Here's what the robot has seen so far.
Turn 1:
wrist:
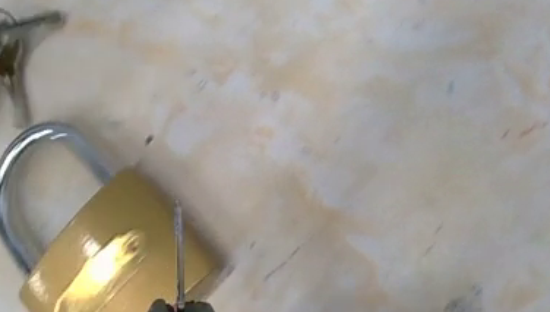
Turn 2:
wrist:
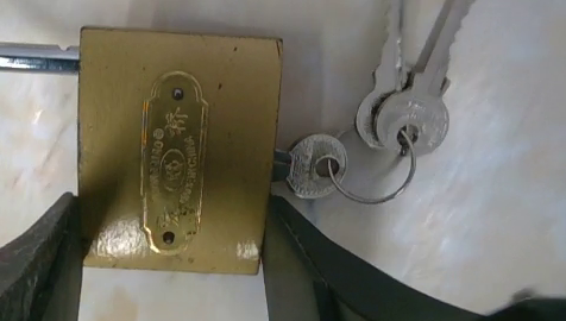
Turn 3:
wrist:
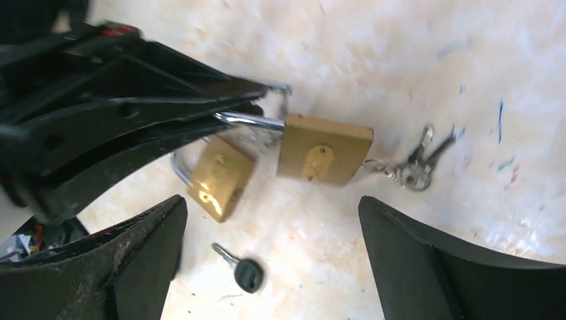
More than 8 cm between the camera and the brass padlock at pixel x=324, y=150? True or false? true
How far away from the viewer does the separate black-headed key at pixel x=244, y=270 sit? Approximately 25.6 cm.
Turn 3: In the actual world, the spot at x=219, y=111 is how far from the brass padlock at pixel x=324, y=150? ~6.4 cm
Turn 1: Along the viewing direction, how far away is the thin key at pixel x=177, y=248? It's roughly 19.8 cm from the lens.
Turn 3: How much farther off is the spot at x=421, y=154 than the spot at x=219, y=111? 2.9 cm more distance.
